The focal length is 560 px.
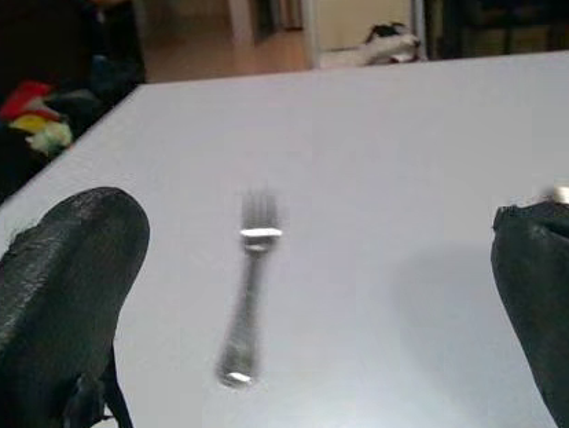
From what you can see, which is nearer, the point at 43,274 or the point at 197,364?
the point at 43,274

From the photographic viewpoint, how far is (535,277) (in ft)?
0.287

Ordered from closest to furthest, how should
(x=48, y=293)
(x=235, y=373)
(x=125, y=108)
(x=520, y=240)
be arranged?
(x=48, y=293) → (x=520, y=240) → (x=235, y=373) → (x=125, y=108)

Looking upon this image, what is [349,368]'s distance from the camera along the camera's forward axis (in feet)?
0.974

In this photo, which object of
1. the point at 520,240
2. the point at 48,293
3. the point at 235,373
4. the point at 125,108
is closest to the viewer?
the point at 48,293

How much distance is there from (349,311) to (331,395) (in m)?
0.063

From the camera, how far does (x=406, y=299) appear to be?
33.9cm

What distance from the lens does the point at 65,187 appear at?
0.542 metres

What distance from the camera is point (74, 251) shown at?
0.074m

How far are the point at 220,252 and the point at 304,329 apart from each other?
0.103m

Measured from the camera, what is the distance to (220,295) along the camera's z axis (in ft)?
1.184

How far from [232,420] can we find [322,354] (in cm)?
6.0

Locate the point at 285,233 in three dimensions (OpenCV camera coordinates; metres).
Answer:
(0.000, 0.014, 0.415)

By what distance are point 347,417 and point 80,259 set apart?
221mm

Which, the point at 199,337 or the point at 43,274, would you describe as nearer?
the point at 43,274

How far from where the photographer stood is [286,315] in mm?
338

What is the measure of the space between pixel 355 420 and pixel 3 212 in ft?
1.287

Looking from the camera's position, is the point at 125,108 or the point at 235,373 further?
the point at 125,108

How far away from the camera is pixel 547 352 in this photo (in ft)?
0.284

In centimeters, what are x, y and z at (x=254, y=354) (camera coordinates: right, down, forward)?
(-1.6, 7.7, 31.3)

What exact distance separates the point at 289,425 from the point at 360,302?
96mm

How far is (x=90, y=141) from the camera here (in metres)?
0.673

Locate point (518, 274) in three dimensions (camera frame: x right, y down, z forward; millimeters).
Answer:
(38, 10, 92)
